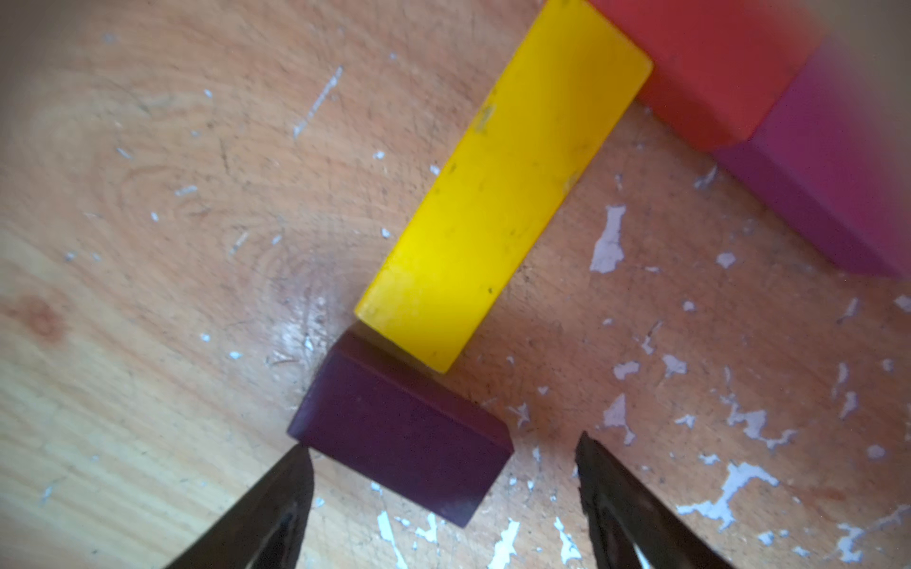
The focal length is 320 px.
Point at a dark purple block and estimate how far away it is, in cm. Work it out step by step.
Position in the image: (377, 416)
Edge pixels: (314, 380), (491, 484)
Size in the image = √((491 - 314)² + (484 - 380)²) = 205 px
Real size ≈ 5.9 cm
Depth = focal length · real size / size in the image = 320 · 5.9 / 205 = 9.2 cm
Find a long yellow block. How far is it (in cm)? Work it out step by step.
Position in the image: (577, 72)
Edge pixels: (455, 149), (553, 213)
Size in the image = √((553 - 455)² + (213 - 149)²) = 117 px
Real size ≈ 3.0 cm
Depth = focal length · real size / size in the image = 320 · 3.0 / 117 = 8.2 cm
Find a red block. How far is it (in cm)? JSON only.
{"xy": [729, 52], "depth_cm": 7.9}
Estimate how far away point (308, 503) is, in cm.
9.3
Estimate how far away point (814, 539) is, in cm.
11.8
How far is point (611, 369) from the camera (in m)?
0.106
